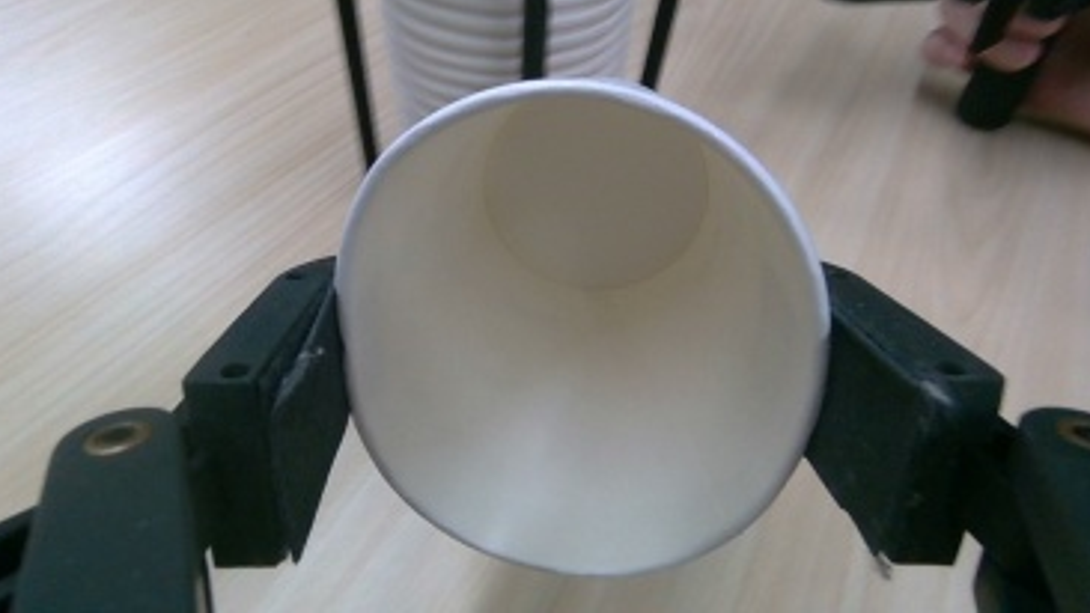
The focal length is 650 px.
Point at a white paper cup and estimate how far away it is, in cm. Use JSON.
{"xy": [582, 287], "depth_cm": 15.1}
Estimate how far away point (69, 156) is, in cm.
26.8
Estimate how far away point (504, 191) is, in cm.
14.1
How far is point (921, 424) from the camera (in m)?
0.06
